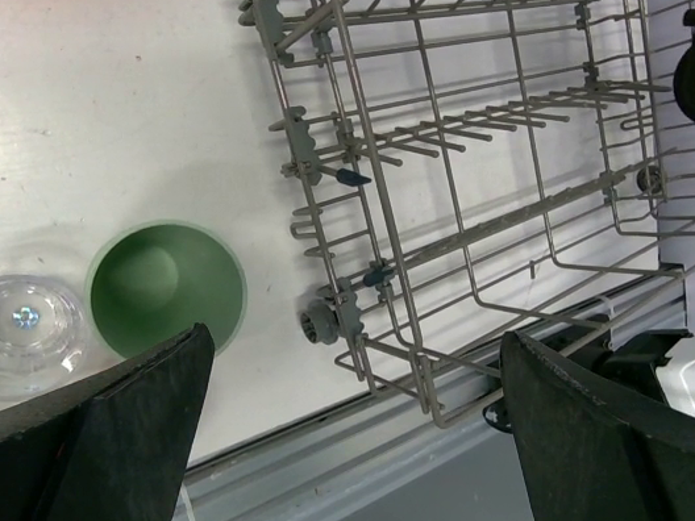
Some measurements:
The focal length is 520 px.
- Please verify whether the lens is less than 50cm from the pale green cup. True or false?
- True
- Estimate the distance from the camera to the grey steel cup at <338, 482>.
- I can't find the grey steel cup in this picture.
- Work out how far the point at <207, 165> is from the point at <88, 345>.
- Approx. 14.4cm
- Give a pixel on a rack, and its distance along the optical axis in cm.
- <482, 157>, 49.4cm
